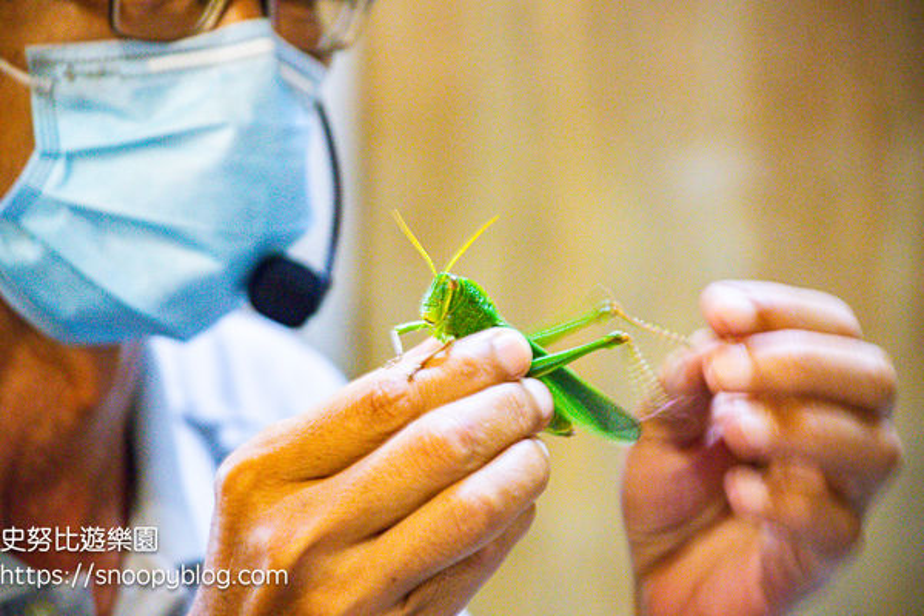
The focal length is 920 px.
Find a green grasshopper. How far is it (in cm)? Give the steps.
Location: (564, 384)
Edge pixels: (395, 217), (638, 421)
Size in the image = √((638 - 395)² + (421 - 217)²) = 317 px
Real size ≈ 8.8 cm
Depth = focal length · real size / size in the image = 920 · 8.8 / 317 = 25.5 cm
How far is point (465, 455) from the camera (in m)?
0.230
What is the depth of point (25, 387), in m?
0.356
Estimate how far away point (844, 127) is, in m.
0.268
